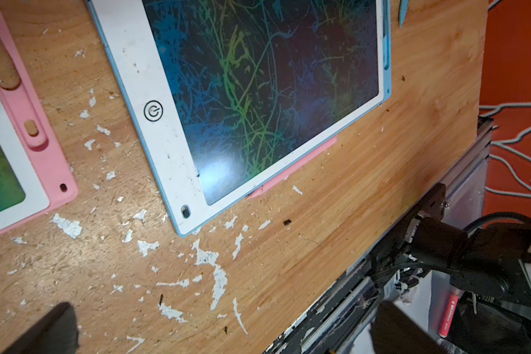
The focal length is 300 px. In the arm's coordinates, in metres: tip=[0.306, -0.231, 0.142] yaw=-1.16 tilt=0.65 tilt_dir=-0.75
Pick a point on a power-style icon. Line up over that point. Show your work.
Power-style icon: at (154, 110)
Where the gripper would land: (117, 196)
Gap right in the image ≈ 0.026 m
Gap up in the image ≈ 0.051 m
Image right, in the arm's axes = (cos(yaw), sin(yaw)) = (cos(-1.16), sin(-1.16)) = (0.399, -0.917)
Image up, in the arm's axes = (-sin(yaw), cos(yaw)) = (0.917, 0.399)
Move = gap right × image right + gap up × image up = 0.026 × (0.399, -0.917) + 0.051 × (0.917, 0.399) = (0.057, -0.003) m
Target = tip + move = (0.306, -0.231) + (0.057, -0.003) = (0.363, -0.234) m
Distance to move = √(0.057² + (-0.003)²) = 0.057 m
Lined up before the move (within 0.02 m)? 0.057 ≥ 0.02, so no
